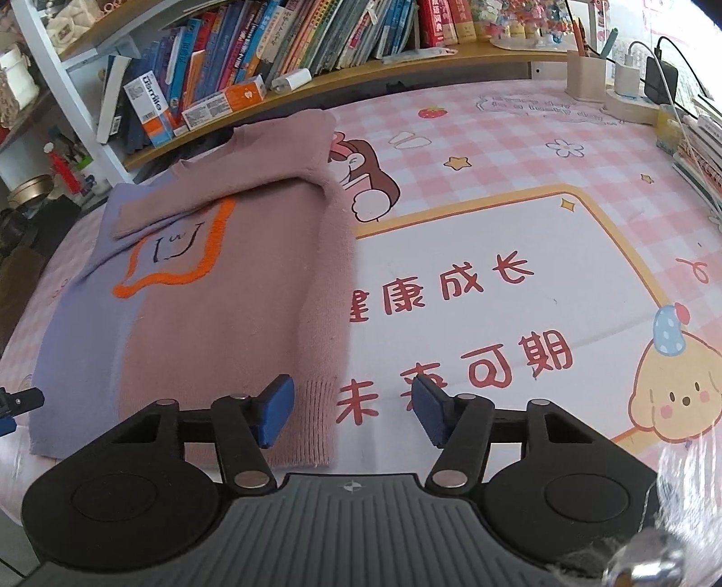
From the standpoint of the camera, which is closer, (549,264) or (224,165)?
(549,264)

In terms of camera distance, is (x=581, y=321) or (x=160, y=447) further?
(x=581, y=321)

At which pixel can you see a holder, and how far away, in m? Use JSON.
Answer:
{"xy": [586, 78], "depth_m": 0.309}

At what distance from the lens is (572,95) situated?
349mm

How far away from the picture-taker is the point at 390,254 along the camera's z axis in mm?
237

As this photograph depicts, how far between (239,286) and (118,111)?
507 millimetres

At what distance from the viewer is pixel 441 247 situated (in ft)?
0.756

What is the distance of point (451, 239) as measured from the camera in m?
0.233

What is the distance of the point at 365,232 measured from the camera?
0.259m

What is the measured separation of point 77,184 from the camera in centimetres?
52.8

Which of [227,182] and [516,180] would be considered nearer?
[516,180]

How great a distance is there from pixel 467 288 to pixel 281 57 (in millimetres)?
536

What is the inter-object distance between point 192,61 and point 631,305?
2.199ft

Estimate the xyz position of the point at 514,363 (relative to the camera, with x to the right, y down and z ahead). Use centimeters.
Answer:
(8.9, 3.3, 16.6)

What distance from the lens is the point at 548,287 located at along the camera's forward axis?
7.37 inches

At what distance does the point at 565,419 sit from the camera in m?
0.074

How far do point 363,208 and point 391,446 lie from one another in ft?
0.637

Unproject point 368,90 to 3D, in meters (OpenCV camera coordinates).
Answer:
(0.041, -0.483, 0.666)
